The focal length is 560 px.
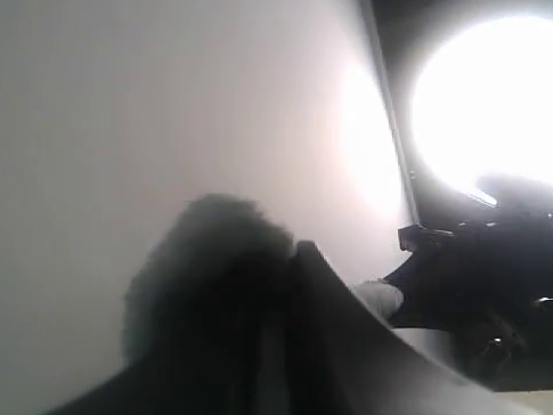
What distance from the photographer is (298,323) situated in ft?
0.316

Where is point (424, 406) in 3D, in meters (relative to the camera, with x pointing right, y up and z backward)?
(0.015, -0.020, -0.060)

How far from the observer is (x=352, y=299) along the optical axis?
9.2cm

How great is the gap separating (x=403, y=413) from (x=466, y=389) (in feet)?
0.036

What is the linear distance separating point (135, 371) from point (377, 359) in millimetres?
30

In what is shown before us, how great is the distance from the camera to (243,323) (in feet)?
0.278

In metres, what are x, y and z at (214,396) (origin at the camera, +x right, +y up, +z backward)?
(-0.007, -0.020, -0.063)

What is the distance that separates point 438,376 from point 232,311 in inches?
1.26

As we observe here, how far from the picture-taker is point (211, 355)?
0.074 metres

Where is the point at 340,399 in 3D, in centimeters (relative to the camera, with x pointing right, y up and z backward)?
(0.7, -2.0, -6.3)

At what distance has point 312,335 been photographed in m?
0.083

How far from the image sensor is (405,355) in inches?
2.95

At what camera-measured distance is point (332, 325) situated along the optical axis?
8.3 cm

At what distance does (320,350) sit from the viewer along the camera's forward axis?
77 millimetres

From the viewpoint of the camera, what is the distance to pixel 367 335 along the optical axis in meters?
0.080
